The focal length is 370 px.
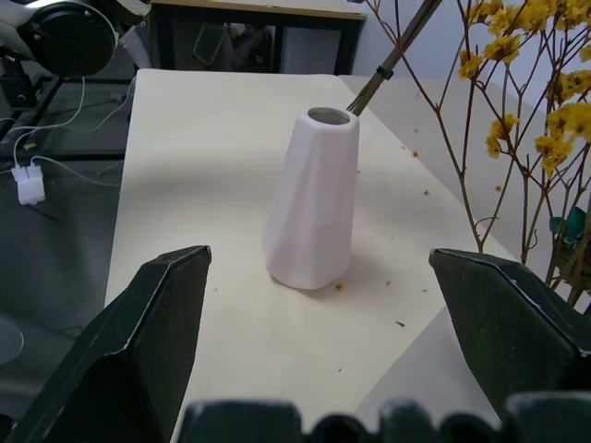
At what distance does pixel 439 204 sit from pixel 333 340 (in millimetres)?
247

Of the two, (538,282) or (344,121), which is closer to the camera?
(538,282)

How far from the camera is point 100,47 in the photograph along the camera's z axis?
29.9cm

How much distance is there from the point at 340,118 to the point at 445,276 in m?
0.188

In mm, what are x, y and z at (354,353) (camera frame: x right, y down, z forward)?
(47, 99, 273)

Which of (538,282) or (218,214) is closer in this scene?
(538,282)

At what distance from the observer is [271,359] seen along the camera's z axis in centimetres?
25.9

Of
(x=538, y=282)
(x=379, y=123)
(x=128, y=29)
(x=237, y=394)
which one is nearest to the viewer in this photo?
(x=538, y=282)

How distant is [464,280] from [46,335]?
454 mm

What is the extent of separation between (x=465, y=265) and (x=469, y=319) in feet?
0.041

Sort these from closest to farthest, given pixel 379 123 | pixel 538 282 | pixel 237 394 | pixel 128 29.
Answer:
pixel 538 282 → pixel 237 394 → pixel 128 29 → pixel 379 123

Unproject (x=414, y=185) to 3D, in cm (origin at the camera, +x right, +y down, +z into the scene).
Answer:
(15.9, -4.6, 47.1)

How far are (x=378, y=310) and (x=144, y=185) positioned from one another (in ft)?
0.910

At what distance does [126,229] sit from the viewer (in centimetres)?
34.3

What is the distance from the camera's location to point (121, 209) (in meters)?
0.364

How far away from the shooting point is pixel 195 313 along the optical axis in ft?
0.295

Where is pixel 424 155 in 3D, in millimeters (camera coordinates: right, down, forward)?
(197, -97, 538)

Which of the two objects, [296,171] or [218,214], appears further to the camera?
[218,214]

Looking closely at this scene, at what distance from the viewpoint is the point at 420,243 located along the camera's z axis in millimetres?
380

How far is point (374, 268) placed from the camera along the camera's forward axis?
345mm

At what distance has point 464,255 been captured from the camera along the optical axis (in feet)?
0.291

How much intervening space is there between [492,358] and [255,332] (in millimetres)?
217

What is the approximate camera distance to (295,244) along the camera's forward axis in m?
0.283
